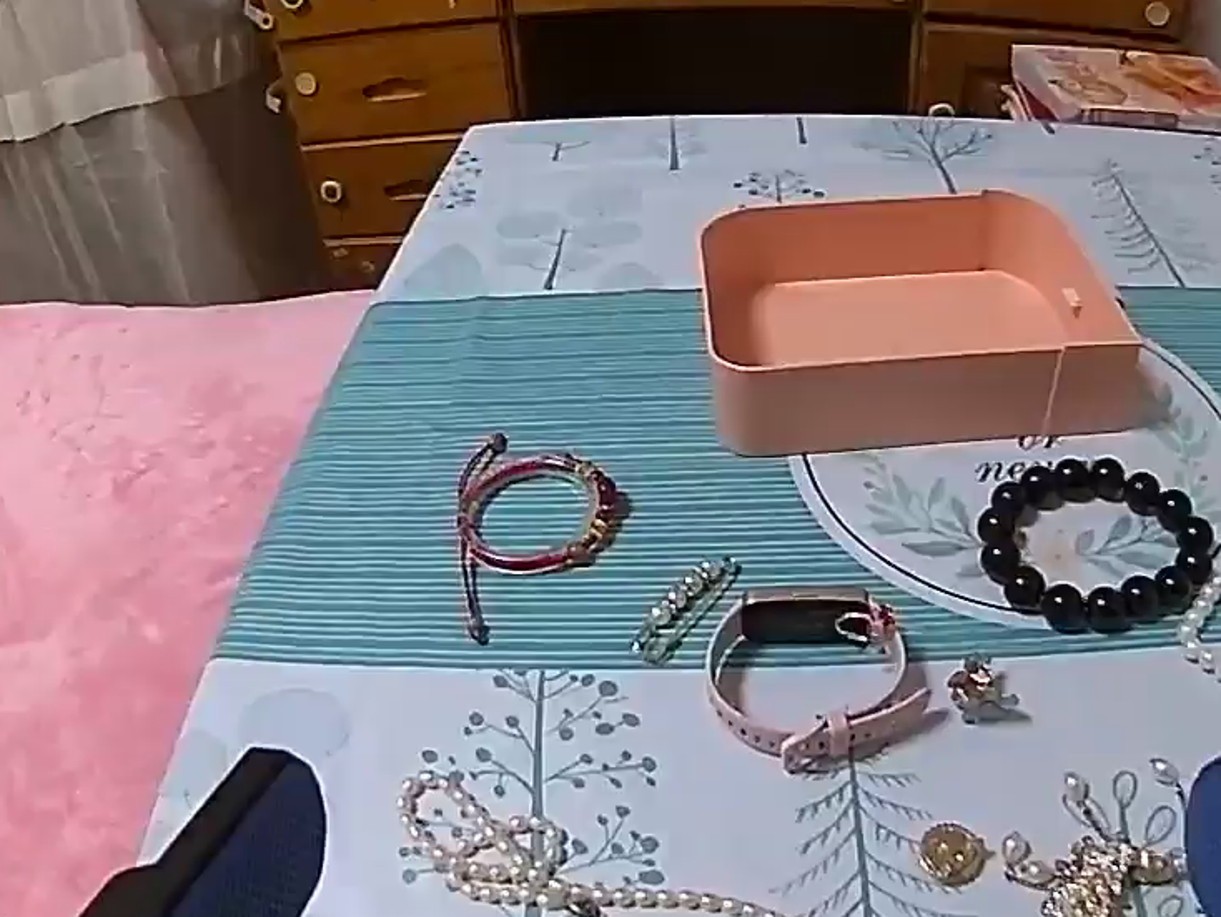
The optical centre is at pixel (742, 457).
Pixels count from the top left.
[request] Where would the pink watch be in the camera's coordinate system (x right, y down, z forward)? Give x, y, z in centimeters.
[reply] (0.9, 4.9, 34.6)
